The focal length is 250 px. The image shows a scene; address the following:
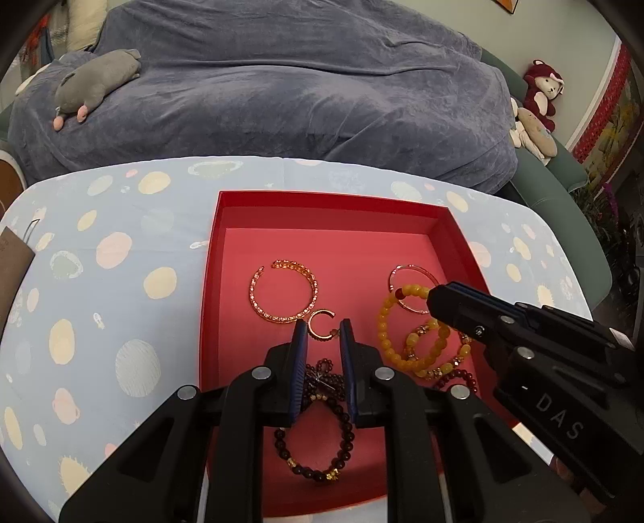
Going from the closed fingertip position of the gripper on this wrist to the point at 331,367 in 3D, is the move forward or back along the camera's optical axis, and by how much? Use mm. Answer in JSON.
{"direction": "forward", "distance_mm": 49}

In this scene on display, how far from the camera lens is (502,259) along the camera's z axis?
310 millimetres

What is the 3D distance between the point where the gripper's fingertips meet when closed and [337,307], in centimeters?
8.4

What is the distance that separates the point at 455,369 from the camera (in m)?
0.196

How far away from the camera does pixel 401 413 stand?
60 mm

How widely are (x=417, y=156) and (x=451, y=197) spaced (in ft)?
1.653

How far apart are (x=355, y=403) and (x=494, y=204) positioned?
1.630 ft

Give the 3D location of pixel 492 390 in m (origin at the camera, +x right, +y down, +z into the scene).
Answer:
(0.163, 0.123, 0.172)

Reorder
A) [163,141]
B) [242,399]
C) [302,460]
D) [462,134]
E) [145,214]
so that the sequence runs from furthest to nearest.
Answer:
[462,134] > [163,141] > [145,214] > [302,460] > [242,399]

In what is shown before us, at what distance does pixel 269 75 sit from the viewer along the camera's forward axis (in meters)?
0.654

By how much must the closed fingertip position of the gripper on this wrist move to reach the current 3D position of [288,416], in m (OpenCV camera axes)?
(-0.010, 0.013, -0.065)

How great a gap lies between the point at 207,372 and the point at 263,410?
8.6 cm

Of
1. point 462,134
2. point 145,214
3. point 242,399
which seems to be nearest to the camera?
point 242,399

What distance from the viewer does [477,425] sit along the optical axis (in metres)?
0.050

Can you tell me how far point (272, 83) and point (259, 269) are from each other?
0.705m

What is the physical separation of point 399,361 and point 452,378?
63 millimetres

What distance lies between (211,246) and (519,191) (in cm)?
125.1

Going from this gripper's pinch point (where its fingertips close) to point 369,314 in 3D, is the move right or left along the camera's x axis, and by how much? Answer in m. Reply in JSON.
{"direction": "right", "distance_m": 0.042}

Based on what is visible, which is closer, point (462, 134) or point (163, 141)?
point (163, 141)

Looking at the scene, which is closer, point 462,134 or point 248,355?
point 248,355

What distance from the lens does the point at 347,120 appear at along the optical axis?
66.1 cm

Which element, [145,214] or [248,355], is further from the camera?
[145,214]

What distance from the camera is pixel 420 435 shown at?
1.96 inches

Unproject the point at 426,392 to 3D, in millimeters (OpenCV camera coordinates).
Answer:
(36, 45, 71)

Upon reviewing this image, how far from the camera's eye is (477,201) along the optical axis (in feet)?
1.268

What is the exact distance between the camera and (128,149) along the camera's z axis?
1.755ft

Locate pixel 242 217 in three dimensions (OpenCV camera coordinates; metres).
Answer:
(-0.076, -0.042, 0.227)
